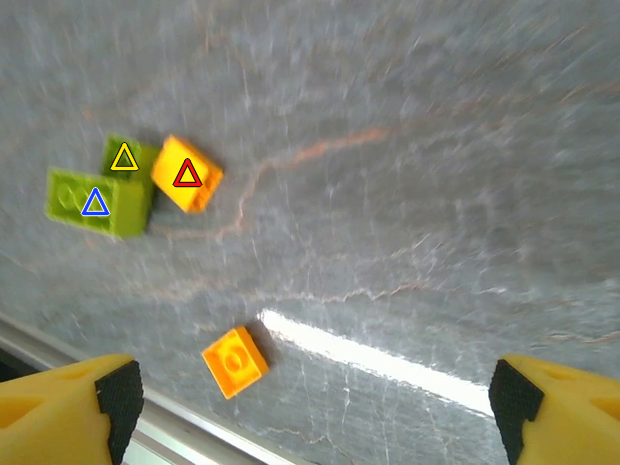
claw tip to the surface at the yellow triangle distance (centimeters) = 21.7
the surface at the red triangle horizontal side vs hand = left
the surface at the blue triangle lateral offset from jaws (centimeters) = 13.3 to the left
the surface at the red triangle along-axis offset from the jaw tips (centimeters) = 15.7
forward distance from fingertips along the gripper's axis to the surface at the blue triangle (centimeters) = 14.4
